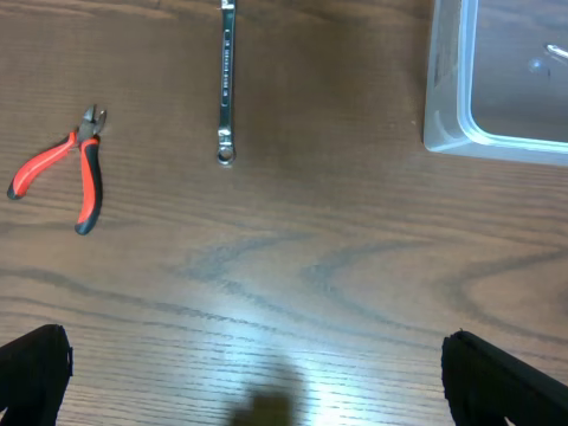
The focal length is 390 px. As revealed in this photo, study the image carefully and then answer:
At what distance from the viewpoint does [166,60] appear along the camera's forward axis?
0.328 m

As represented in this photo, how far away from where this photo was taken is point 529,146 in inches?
8.96

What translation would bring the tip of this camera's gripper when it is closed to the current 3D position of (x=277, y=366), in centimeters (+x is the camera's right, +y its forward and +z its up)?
(0.2, 22.7, -9.5)

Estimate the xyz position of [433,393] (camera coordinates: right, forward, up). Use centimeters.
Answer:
(12.2, 32.3, -14.8)

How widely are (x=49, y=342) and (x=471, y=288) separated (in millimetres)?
320

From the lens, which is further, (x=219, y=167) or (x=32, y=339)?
(x=219, y=167)

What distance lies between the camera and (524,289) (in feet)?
1.069

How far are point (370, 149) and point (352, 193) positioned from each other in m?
0.040

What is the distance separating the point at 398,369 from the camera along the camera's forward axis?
32.3cm

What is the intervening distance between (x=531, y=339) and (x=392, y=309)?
0.376 ft

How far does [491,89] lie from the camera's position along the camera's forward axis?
1.078 feet

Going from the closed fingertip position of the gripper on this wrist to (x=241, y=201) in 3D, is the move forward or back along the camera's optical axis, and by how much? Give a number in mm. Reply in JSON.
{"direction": "forward", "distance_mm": 231}

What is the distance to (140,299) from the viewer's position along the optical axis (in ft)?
1.058

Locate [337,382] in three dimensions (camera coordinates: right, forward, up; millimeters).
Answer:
(44, 322, -141)

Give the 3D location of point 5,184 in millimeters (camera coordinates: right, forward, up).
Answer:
(-249, 324, 26)

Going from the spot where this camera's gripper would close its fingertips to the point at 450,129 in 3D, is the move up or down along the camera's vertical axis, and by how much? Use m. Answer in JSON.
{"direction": "up", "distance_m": 0.089}

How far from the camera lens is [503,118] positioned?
1.077ft

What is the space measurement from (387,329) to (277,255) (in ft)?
0.360

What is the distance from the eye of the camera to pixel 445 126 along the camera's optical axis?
27.3 centimetres

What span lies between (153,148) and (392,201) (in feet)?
0.682

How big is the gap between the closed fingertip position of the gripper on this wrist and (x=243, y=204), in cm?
23.6

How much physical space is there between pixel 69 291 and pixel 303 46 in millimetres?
293

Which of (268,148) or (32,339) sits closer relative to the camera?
(32,339)

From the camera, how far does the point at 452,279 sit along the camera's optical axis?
32.5cm
